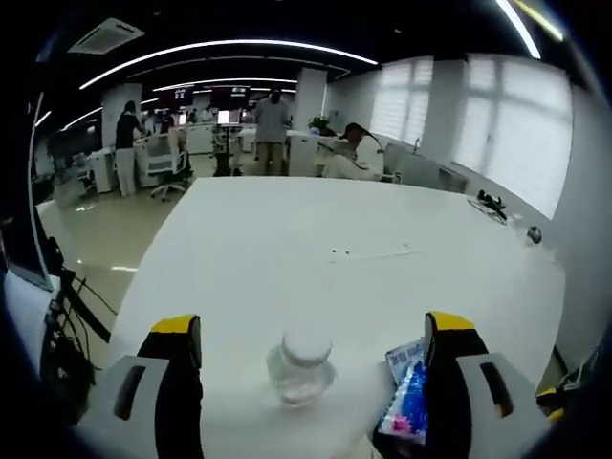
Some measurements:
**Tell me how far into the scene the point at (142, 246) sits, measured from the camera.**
Its depth is about 1435 millimetres.

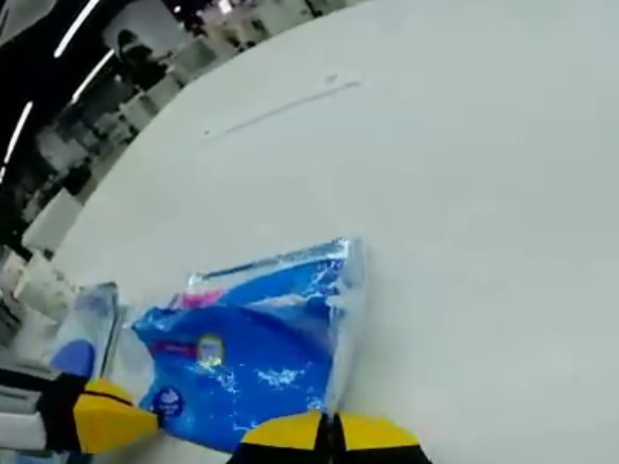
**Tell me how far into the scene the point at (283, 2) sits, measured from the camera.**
Its depth is about 3138 millimetres.

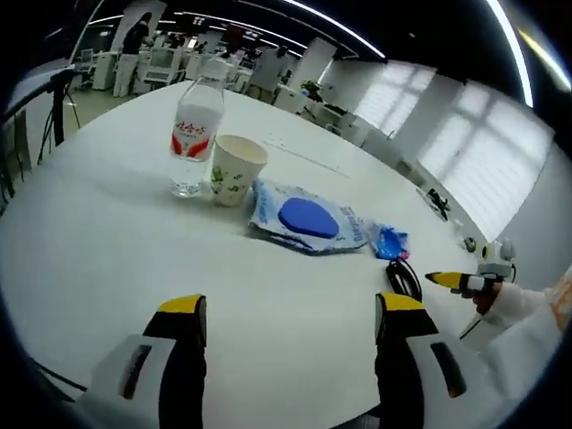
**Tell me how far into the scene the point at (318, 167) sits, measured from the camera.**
Its depth is about 536 millimetres.

